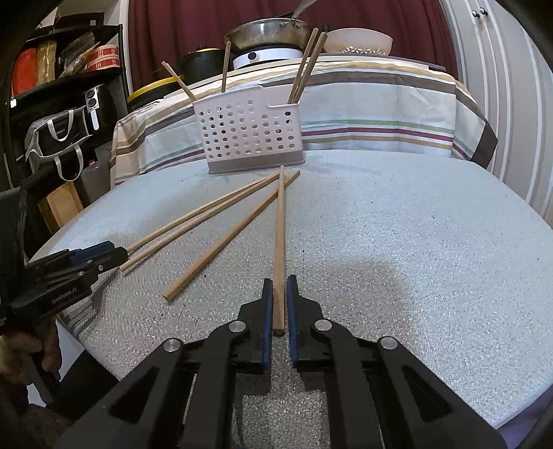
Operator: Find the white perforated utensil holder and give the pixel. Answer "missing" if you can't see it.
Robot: (250, 131)
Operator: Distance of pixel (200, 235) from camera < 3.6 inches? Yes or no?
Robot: No.
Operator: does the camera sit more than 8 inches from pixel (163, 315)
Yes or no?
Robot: No.
